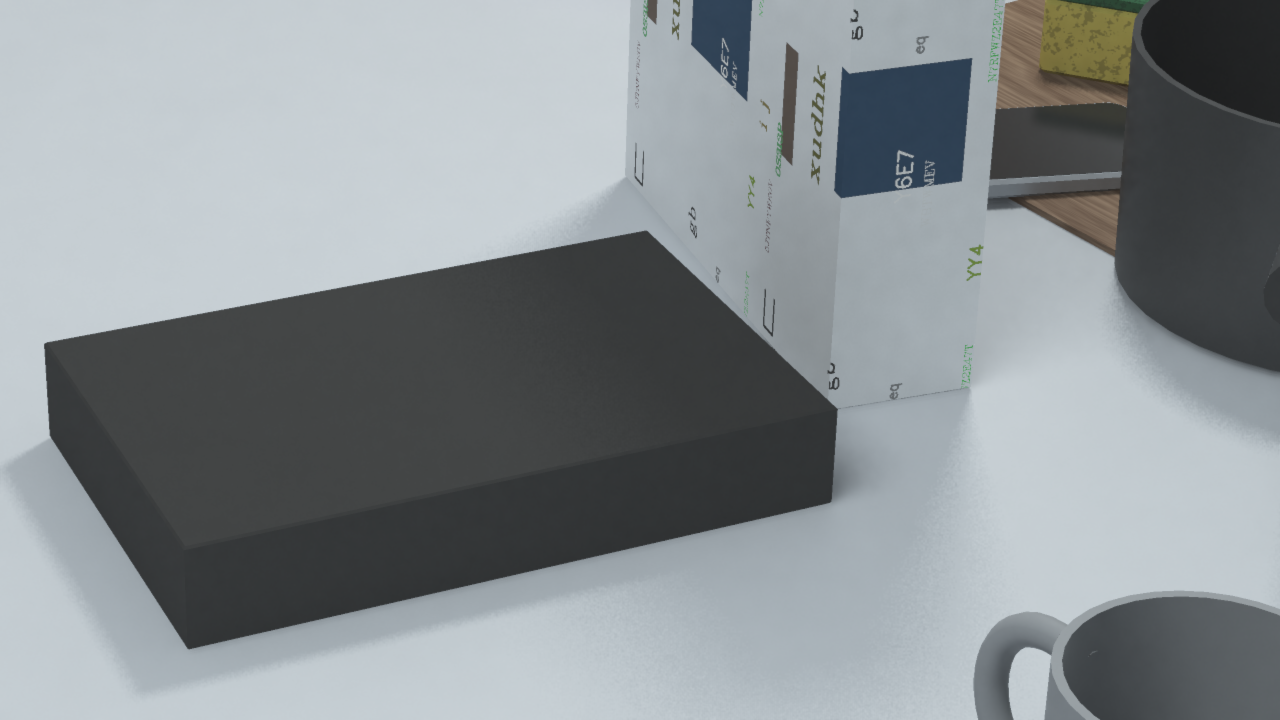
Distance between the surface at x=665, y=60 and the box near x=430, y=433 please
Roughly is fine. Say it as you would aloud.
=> twenty-five centimetres
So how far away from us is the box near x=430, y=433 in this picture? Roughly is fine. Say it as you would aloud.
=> one hundred seven centimetres
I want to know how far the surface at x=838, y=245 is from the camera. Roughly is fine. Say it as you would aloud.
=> one hundred fourteen centimetres
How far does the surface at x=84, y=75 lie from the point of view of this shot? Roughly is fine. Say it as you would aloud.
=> one hundred forty-one centimetres
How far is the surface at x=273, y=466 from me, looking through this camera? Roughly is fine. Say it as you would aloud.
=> one hundred five centimetres
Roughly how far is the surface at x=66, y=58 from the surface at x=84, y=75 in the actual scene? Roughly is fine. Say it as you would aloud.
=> two centimetres
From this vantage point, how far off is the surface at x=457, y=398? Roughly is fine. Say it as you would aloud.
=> one hundred nine centimetres
